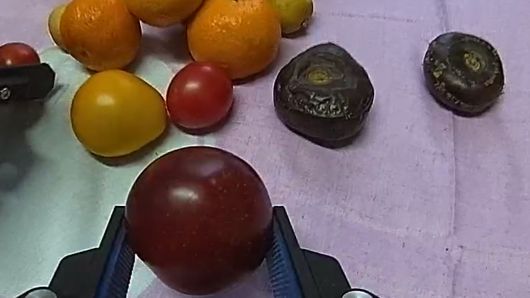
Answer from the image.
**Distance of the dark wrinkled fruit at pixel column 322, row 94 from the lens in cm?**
17.9cm

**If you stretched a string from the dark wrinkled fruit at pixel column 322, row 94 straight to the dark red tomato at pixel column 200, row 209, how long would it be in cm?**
10.1cm

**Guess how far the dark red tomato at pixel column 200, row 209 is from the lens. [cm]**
9.7cm

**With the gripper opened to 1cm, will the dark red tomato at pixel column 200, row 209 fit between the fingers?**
Nope

